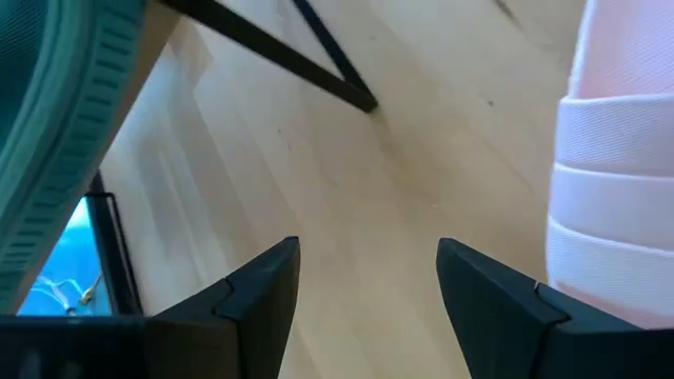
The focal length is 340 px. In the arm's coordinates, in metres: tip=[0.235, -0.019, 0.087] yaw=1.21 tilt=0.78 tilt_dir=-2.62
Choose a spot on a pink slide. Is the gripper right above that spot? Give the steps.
Pink slide: at (617, 158)
Where the gripper would land: (470, 243)
Error right in the picture ≈ 0.066 m
Error up in the picture ≈ 0.030 m
Picture right, in the arm's axes = (cos(yaw), sin(yaw)) = (cos(1.21), sin(1.21)) = (0.353, 0.936)
Picture up, in the arm's axes = (-sin(yaw), cos(yaw)) = (-0.936, 0.353)
Move = error right × picture right + error up × picture up = 0.066 × (0.353, 0.936) + 0.030 × (-0.936, 0.353) = (-0.005, 0.072) m
Goal = tip + move = (0.235, -0.019) + (-0.005, 0.072) = (0.230, 0.053) m
Length of the move = √((-0.005)² + 0.072²) = 0.072 m
Lined up (within 0.02 m)? 0.072 ≥ 0.02, so no
